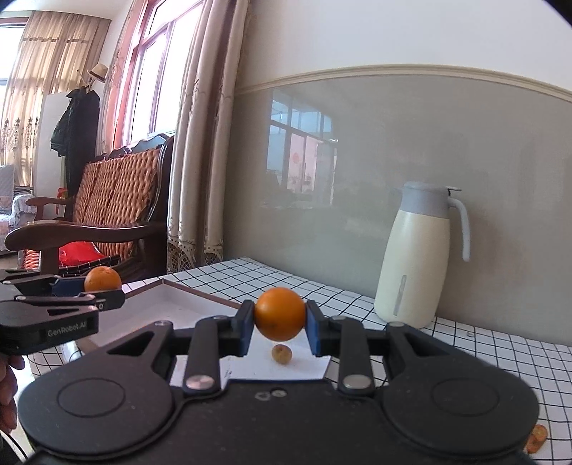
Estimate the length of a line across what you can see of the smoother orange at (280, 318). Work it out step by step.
Actual size ≈ 2.9 cm
Edges: (280, 287), (280, 342)
Size in the image = 342 − 287 = 55 px
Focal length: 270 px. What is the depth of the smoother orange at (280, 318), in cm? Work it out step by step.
Distance from the camera = focal length × actual size ÷ size in the image = 270 × 2.9 ÷ 55 = 14.2 cm
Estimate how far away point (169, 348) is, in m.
0.079
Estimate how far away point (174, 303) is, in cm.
45.6
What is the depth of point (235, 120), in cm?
81.6
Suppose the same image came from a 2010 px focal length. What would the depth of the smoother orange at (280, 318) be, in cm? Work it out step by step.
Distance from the camera = focal length × actual size ÷ size in the image = 2010 × 2.9 ÷ 55 = 106.0 cm
